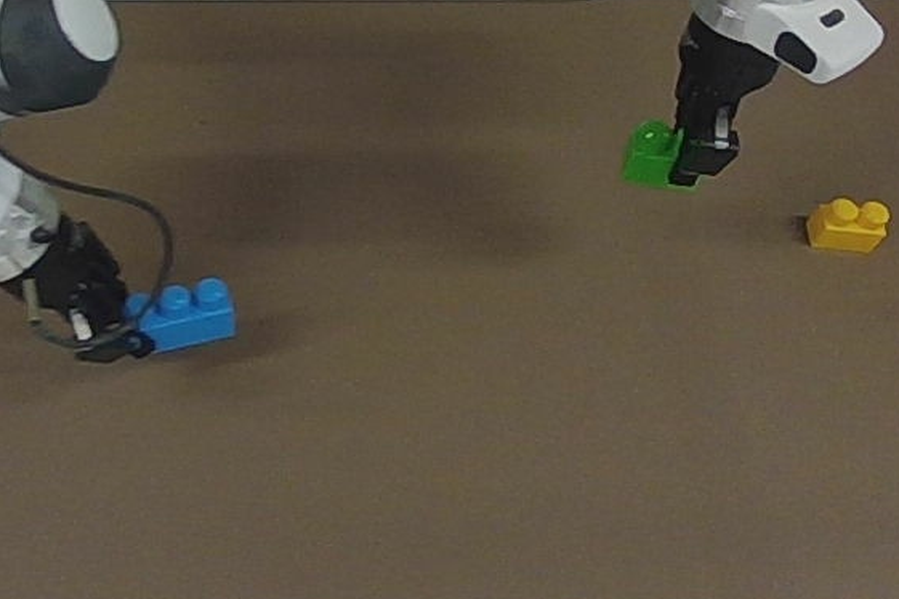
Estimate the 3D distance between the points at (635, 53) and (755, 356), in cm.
40.2
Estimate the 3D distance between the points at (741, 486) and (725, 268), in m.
0.230
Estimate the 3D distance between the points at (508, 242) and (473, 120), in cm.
16.7
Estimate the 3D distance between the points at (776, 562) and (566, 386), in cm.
22.7
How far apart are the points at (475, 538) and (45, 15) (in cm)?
56.7
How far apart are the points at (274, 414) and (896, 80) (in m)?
0.846
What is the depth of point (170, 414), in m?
0.922
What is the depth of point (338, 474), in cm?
89.2
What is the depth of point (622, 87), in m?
1.165
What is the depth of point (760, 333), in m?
0.975
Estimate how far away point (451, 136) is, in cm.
111.7
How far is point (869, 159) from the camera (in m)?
1.106
